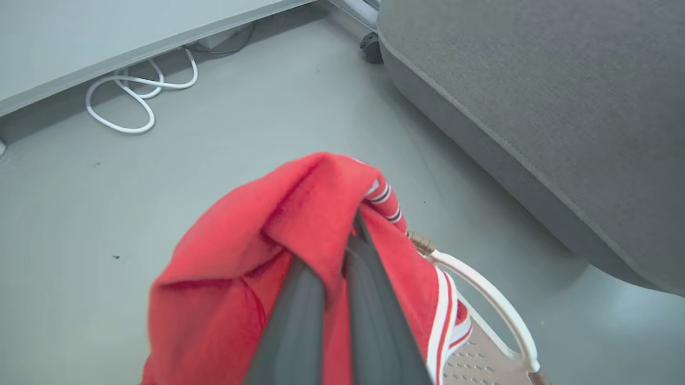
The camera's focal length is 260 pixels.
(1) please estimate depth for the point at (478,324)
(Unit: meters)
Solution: 0.221 meters.
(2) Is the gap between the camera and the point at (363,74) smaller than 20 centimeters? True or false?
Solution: False.
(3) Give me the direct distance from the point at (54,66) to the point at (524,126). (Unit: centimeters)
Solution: 63.5 centimeters.
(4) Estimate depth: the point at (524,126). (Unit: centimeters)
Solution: 30.7 centimeters.
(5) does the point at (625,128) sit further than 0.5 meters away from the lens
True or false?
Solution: False.
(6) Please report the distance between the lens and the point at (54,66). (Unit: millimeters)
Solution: 345 millimeters.
